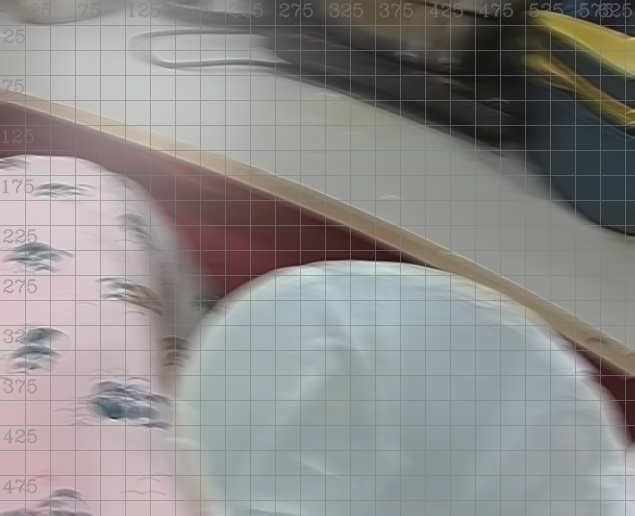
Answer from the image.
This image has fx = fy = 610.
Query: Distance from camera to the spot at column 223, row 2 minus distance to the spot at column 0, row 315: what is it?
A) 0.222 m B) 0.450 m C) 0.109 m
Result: B
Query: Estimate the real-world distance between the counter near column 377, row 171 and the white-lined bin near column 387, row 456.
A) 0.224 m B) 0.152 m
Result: A
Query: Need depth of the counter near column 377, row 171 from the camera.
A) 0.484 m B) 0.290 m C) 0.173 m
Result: A
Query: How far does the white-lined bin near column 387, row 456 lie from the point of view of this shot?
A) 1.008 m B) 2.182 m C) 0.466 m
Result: C
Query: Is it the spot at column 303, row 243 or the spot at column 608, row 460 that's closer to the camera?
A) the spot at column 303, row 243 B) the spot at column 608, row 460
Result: B
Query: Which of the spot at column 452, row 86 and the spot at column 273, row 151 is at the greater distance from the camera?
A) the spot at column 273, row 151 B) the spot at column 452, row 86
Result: B
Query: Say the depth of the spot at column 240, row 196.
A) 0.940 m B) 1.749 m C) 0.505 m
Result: C
